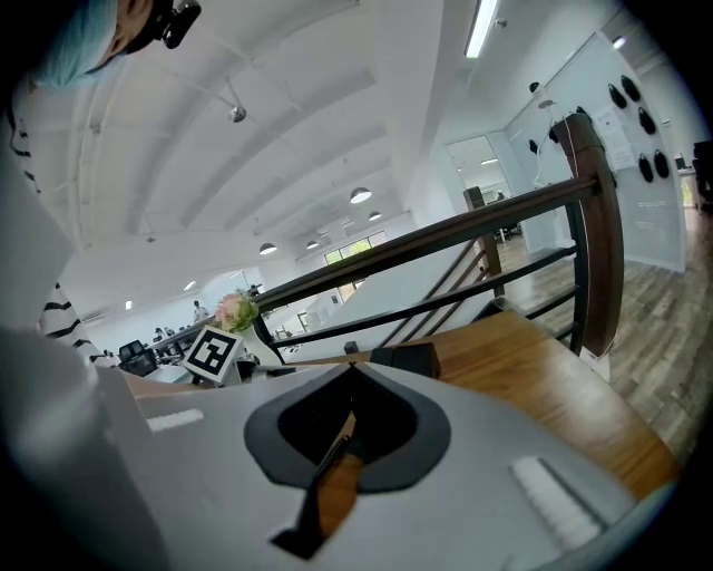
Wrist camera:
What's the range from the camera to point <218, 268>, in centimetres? approximately 460cm
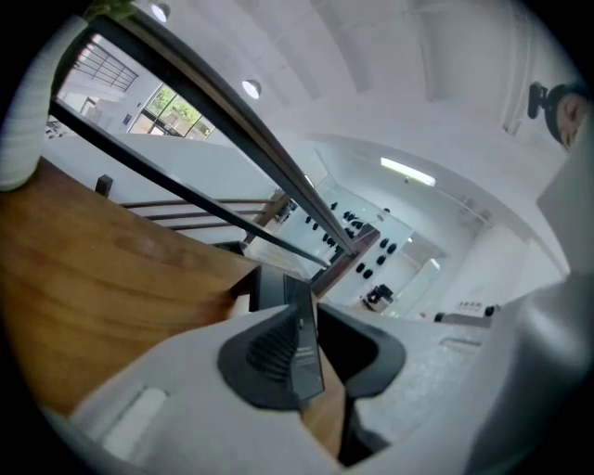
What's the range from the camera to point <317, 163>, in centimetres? approximately 374cm
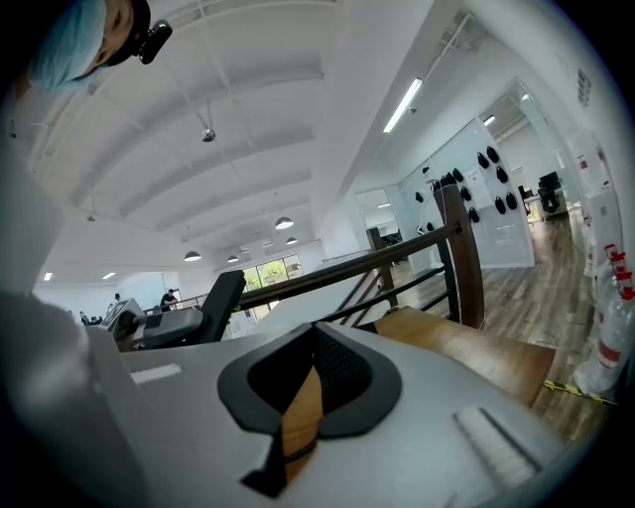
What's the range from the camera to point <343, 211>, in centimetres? approximately 375cm
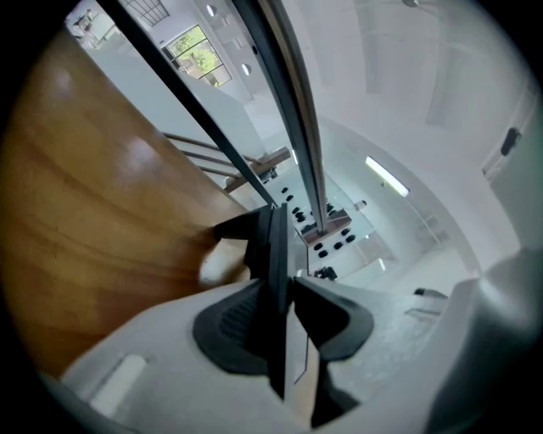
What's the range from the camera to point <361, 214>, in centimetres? approximately 303cm
